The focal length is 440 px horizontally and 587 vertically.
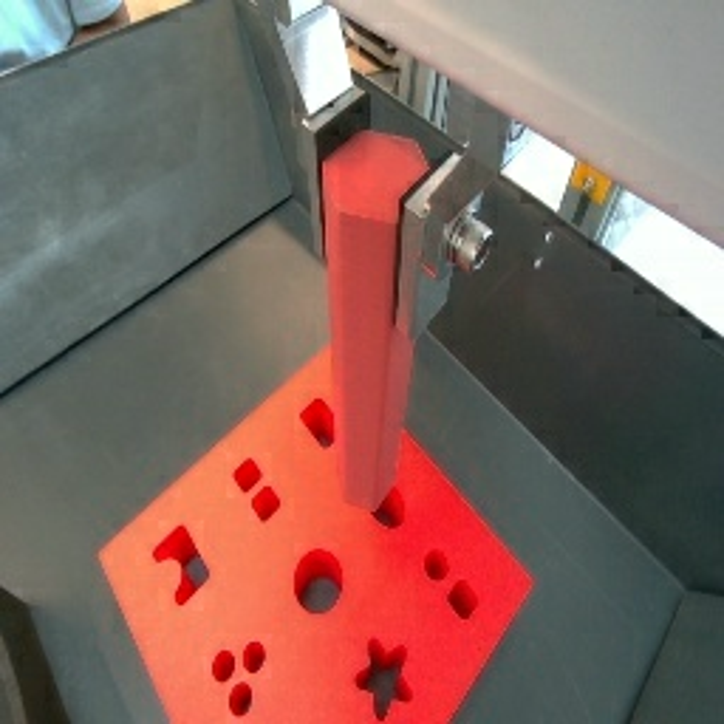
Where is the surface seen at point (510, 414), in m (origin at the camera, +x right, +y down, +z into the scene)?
(0.158, 0.040, 0.445)

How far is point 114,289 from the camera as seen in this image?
0.485m

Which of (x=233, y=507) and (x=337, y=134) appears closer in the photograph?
(x=337, y=134)

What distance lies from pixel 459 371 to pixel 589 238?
180 millimetres

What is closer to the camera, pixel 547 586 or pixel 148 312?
pixel 547 586

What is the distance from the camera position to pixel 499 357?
1.395ft

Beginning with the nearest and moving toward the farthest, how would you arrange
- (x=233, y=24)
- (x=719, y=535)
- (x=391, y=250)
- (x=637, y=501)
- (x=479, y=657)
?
1. (x=391, y=250)
2. (x=479, y=657)
3. (x=719, y=535)
4. (x=637, y=501)
5. (x=233, y=24)

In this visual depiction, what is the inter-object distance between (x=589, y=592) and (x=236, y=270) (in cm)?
43.9

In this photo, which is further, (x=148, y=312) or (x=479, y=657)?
(x=148, y=312)

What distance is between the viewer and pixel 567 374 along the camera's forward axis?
1.226 feet

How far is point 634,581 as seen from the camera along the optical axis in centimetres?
37.2

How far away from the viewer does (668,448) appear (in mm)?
332

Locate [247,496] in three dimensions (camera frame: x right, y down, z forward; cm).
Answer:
(-8.3, 7.9, 34.5)

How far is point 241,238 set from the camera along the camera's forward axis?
55.4 centimetres

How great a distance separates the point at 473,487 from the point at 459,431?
0.150ft

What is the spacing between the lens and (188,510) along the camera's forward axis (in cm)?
33.9

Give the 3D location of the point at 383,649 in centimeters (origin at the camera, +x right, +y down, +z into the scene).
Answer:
(2.0, 14.7, 30.0)

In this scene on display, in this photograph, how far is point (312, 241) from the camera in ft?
1.818

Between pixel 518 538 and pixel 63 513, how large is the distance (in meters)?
0.401

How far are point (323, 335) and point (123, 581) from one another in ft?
0.848

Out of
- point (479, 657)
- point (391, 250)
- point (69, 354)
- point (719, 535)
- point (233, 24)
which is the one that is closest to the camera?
point (391, 250)

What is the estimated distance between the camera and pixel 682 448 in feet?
1.062

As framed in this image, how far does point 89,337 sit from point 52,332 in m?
0.034
